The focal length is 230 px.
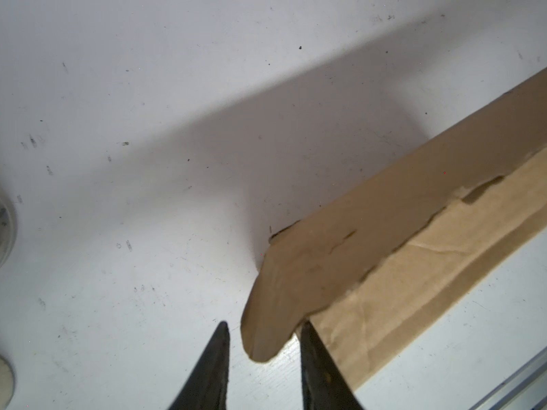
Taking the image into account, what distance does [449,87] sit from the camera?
13.20 inches

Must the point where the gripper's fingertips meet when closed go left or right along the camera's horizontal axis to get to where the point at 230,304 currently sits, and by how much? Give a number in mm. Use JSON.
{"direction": "left", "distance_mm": 44}

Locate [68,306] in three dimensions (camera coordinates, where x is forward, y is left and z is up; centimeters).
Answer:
(23.5, 21.6, -10.0)

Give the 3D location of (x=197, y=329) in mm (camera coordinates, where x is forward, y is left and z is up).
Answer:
(252, 84, -127)

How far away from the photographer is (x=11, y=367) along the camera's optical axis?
0.729 feet

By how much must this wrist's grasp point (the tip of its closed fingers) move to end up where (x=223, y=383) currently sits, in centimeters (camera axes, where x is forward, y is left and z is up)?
(-1.3, 1.3, -1.0)

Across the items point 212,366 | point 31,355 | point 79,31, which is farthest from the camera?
point 79,31

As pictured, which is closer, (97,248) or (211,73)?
(97,248)

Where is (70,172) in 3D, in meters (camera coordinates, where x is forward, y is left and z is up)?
(0.248, 0.228, 0.034)

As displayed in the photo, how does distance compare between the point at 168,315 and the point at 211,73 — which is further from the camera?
the point at 211,73

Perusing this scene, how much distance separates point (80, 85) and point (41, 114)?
0.052 meters

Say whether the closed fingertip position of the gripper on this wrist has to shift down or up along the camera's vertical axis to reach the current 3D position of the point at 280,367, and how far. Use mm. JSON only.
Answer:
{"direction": "down", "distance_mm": 120}

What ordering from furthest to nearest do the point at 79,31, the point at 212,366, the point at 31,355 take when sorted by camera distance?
the point at 79,31
the point at 31,355
the point at 212,366

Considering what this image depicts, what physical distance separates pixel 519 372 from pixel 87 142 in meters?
0.584

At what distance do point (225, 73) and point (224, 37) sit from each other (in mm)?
48

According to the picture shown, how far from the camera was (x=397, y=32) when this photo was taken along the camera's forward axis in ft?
1.088

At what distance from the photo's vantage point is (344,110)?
0.307 metres

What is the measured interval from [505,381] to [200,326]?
14.87 inches

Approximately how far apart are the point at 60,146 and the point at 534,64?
0.660 m

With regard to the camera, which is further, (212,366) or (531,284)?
(531,284)

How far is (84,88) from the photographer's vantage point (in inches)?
10.20

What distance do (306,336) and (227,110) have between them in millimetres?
260

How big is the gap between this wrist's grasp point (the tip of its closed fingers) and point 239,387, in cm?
21.1

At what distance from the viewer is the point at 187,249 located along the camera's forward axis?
259 mm

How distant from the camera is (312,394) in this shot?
75mm

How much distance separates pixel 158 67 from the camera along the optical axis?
0.275 metres

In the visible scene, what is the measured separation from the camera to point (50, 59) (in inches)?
10.08
